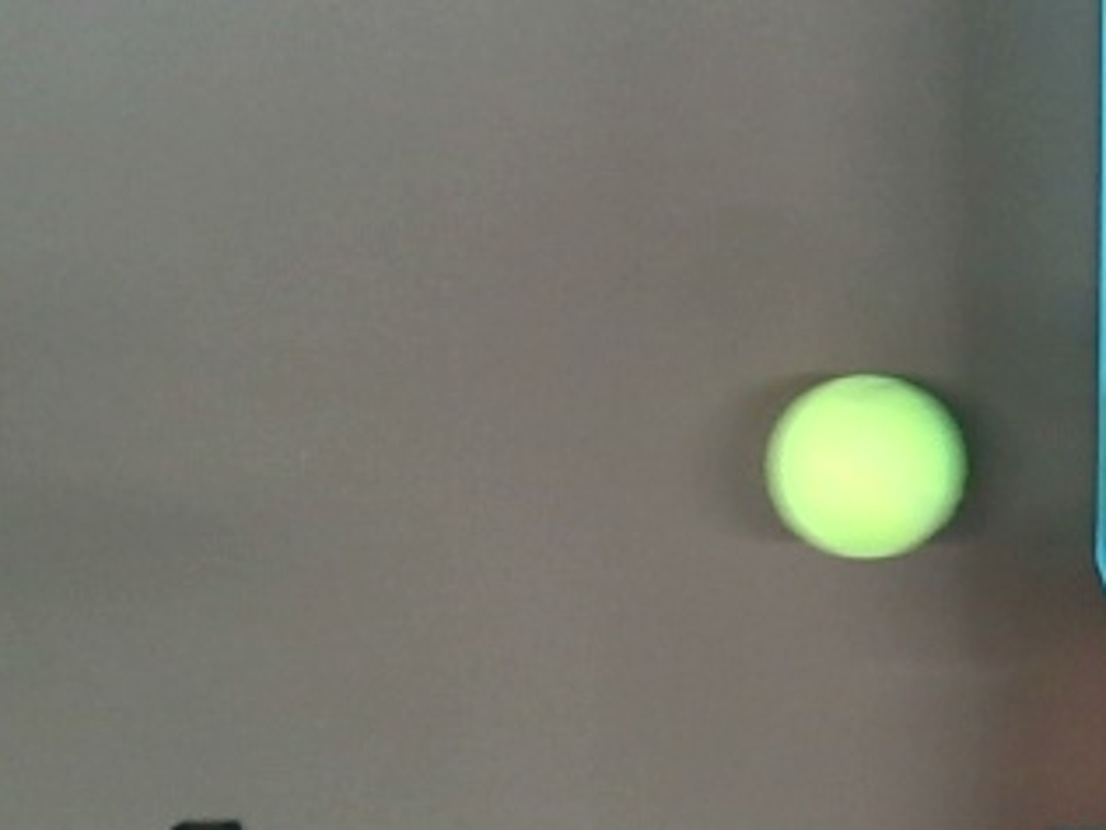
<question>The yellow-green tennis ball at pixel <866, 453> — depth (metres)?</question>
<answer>0.481</answer>
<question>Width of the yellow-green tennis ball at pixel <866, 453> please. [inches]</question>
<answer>2.8</answer>
